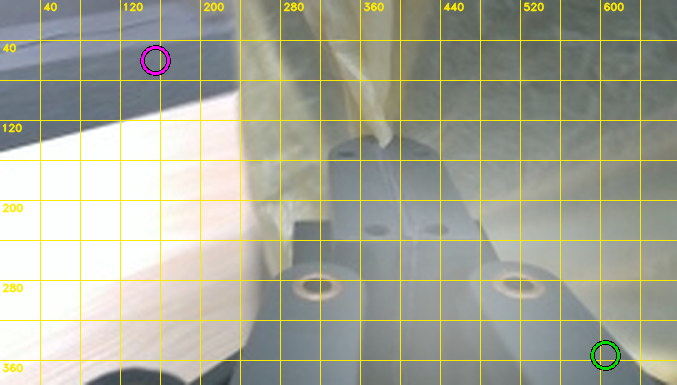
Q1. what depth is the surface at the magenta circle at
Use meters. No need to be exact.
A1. approx. 1.55 meters

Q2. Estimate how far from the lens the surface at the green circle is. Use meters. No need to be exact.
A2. approx. 0.06 meters

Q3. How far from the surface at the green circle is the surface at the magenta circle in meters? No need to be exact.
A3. approx. 1.60 meters

